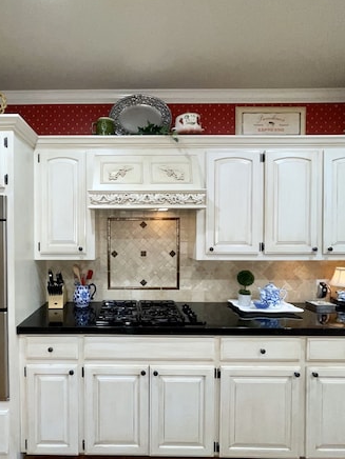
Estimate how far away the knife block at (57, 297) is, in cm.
251.0
